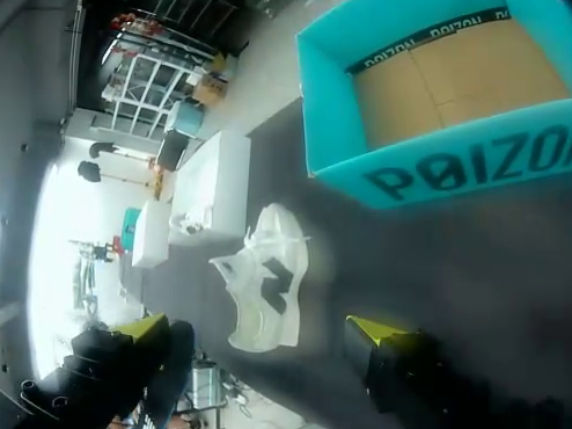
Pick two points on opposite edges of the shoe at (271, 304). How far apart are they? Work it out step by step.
Actual span ≈ 22.3 cm
Endpoints: (254, 231), (281, 346)
Span in the image = √((281 − 254)² + (346 − 231)²) = 118 px
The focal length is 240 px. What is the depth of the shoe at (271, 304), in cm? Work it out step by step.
Depth = focal length × actual span / span in the image = 240 × 22.3 / 118 = 45.4 cm
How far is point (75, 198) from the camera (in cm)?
356.9
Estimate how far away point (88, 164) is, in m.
3.660
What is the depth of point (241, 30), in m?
3.066
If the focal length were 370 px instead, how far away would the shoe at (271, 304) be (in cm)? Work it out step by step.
Depth = focal length × actual span / span in the image = 370 × 22.3 / 118 = 69.9 cm
